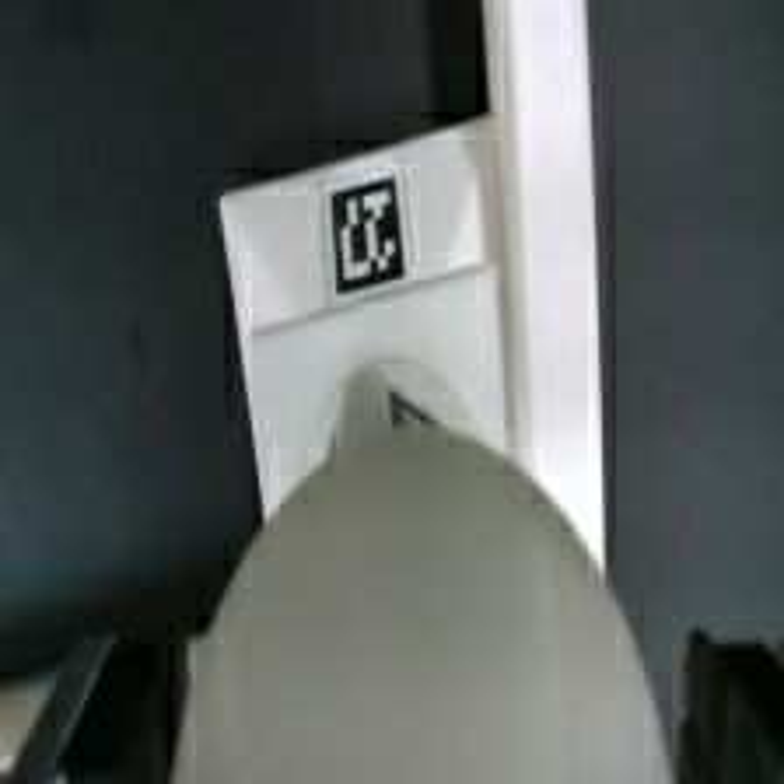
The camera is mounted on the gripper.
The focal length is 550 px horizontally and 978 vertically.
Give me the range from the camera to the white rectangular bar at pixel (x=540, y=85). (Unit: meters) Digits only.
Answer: 0.150
